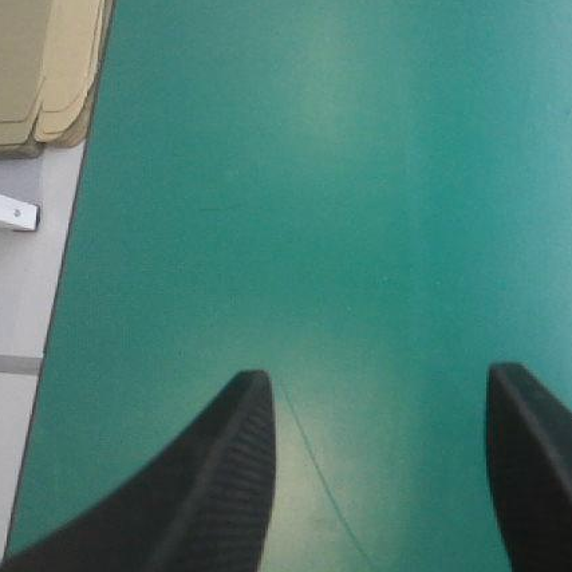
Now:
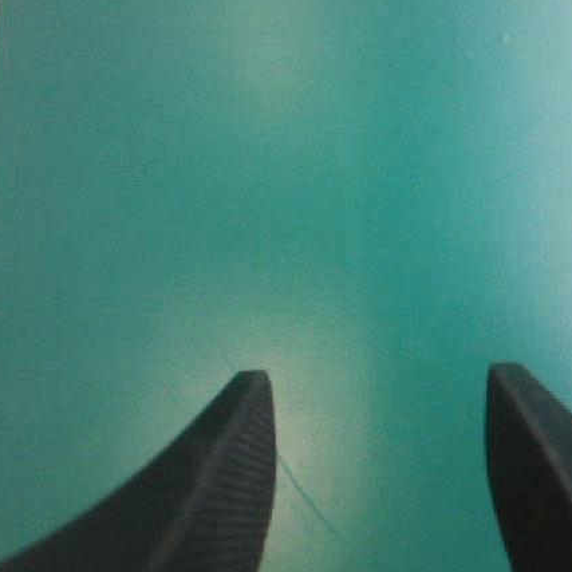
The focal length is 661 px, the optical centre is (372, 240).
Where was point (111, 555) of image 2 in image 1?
on the gripper
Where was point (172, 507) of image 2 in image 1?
on the gripper
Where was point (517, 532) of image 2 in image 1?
on the gripper
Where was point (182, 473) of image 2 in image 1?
on the gripper
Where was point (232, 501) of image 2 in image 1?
on the gripper
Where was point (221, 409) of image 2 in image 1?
on the gripper
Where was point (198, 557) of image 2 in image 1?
on the gripper
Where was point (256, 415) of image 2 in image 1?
on the gripper
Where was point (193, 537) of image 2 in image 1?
on the gripper
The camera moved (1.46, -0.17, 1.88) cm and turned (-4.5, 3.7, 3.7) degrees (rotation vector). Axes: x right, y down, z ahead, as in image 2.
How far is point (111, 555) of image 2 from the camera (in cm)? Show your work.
In image 1: it moves with the camera, so can't triangulate
Estimated depth ≈ 6.6 cm
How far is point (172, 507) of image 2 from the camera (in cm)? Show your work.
In image 1: it moves with the camera, so can't triangulate
Estimated depth ≈ 7.5 cm
